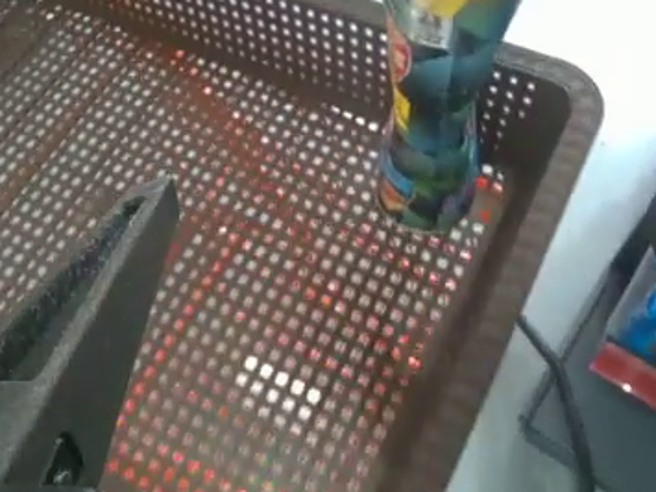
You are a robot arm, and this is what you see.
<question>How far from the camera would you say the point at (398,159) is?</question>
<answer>32.0 centimetres</answer>
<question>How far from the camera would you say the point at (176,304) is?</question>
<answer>40.0 centimetres</answer>
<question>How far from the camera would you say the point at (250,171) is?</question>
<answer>43.4 centimetres</answer>
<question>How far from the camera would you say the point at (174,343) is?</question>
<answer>39.1 centimetres</answer>
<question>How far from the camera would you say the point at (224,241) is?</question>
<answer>41.4 centimetres</answer>
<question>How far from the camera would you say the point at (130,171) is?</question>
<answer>44.6 centimetres</answer>
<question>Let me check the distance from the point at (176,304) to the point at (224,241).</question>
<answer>5.2 centimetres</answer>
